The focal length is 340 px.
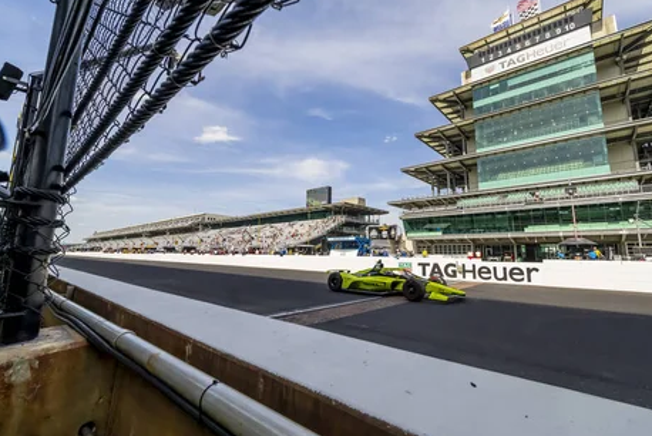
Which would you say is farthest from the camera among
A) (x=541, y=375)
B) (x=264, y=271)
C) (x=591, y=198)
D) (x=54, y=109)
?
(x=591, y=198)

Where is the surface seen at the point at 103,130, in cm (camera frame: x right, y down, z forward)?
(-160, -64, 252)

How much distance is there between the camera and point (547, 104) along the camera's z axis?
96.5 feet

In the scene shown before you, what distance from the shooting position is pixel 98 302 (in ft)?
12.7

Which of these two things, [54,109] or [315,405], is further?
[54,109]

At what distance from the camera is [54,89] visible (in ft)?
7.02

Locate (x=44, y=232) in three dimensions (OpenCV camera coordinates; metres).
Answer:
(-1.90, 0.09, 2.41)

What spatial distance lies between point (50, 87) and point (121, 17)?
0.71 meters

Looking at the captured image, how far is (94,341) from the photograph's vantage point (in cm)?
225

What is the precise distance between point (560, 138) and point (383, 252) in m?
18.3

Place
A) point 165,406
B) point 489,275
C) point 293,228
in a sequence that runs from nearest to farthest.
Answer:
point 165,406 → point 489,275 → point 293,228

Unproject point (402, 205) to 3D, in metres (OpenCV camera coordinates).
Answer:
(9.33, -1.53, 39.83)

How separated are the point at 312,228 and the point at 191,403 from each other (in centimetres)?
4536

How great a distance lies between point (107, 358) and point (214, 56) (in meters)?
2.27

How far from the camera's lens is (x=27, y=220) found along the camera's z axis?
2.28m

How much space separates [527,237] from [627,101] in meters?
14.5

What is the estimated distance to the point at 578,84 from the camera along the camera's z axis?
2801 cm

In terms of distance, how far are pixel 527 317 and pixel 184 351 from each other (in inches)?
245

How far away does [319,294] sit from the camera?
30.6 feet

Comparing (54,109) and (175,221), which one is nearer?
(54,109)

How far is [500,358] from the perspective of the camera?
149 inches

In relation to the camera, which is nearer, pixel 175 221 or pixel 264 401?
pixel 264 401

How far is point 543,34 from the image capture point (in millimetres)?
31200
